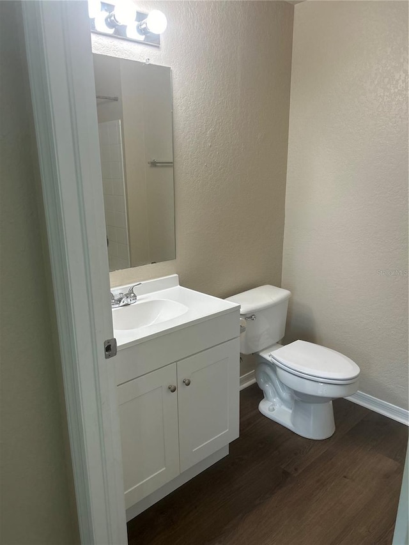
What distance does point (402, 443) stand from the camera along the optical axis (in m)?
2.15

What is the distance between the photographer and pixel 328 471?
6.43 feet

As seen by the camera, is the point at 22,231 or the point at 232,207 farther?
the point at 232,207

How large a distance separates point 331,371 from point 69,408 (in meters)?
1.37

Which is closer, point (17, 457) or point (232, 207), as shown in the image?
point (17, 457)

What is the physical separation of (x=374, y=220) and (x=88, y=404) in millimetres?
1821

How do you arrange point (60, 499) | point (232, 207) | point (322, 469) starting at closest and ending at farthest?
point (60, 499) < point (322, 469) < point (232, 207)

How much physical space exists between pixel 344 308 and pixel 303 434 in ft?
2.57

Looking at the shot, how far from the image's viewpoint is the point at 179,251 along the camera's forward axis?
2.14 metres

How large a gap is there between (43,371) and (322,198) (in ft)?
6.31

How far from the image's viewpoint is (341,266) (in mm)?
2451

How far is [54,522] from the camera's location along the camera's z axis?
48.6 inches

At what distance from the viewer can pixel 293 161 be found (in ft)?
8.48

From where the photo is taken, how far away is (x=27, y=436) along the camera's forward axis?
112 centimetres

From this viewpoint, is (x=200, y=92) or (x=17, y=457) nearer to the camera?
(x=17, y=457)

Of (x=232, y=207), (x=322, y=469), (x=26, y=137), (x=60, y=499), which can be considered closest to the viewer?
(x=26, y=137)

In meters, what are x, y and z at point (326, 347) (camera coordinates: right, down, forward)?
(0.74, 0.46, 2.45)

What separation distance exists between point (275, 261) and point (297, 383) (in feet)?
2.94

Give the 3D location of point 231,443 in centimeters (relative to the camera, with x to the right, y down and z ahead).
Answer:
(14, 91, 216)

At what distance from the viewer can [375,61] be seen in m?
2.10

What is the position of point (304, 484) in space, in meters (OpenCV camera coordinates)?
(0.46, 0.98, 1.88)

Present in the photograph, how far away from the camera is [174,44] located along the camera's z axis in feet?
6.20

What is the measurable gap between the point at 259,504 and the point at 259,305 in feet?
3.14
